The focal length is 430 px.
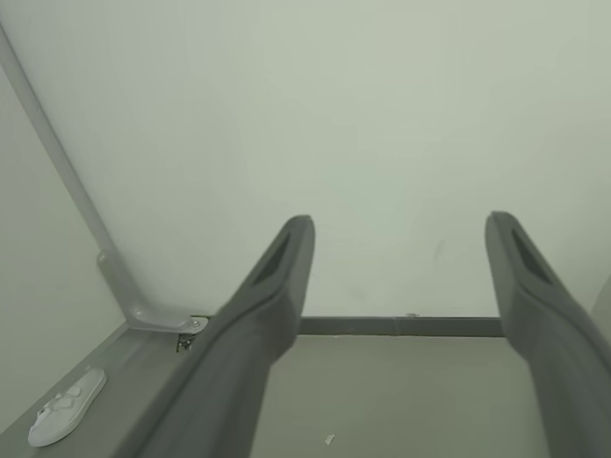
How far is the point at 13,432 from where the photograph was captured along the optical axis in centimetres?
86.6

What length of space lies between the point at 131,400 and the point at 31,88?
645 millimetres

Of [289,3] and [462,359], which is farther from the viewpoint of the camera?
[462,359]

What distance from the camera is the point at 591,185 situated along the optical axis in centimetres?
56.9

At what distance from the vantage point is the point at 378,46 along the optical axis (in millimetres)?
589

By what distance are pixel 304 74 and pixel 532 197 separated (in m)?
0.394

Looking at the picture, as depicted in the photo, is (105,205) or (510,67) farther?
(105,205)

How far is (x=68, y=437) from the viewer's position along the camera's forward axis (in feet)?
3.030

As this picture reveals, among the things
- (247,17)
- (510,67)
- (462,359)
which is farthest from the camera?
(462,359)

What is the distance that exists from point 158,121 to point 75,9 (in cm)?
21.6

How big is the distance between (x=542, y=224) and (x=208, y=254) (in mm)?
650

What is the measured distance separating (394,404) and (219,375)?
0.739 m

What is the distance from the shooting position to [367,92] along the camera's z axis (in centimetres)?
63.1

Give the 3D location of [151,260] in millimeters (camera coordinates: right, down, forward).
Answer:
(-332, 67, 1027)

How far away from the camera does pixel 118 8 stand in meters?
0.727

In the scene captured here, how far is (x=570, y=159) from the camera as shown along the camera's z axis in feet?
1.841

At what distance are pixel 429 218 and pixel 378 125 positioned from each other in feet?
0.579

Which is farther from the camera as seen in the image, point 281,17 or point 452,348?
point 452,348

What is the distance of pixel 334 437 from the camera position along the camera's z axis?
72.0 cm

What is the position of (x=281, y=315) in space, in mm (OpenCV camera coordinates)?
(-4, 17, 89)

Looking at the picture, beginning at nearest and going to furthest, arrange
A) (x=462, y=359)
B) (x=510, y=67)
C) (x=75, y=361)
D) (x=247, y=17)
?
(x=510, y=67), (x=247, y=17), (x=462, y=359), (x=75, y=361)

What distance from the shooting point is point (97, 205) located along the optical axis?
39.18 inches

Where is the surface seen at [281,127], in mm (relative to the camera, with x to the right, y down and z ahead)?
(-37, -167, 724)
